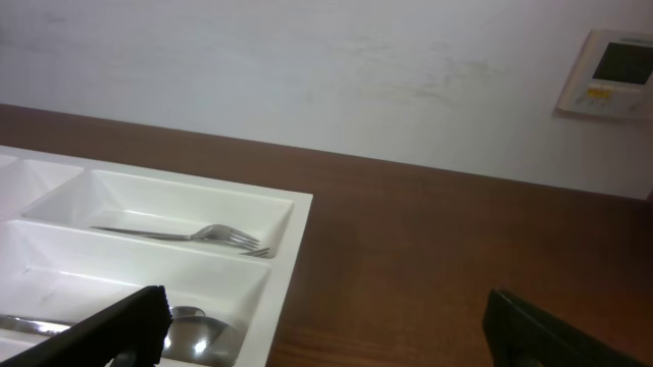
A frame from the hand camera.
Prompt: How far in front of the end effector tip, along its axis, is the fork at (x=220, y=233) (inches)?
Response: approx. 9.2 inches

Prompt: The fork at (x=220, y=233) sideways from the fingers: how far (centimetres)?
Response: left by 11.4 centimetres

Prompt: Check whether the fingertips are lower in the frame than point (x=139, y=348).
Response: no

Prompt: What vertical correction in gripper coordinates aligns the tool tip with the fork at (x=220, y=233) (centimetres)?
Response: down by 13.1 centimetres

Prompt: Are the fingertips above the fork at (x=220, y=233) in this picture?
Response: no

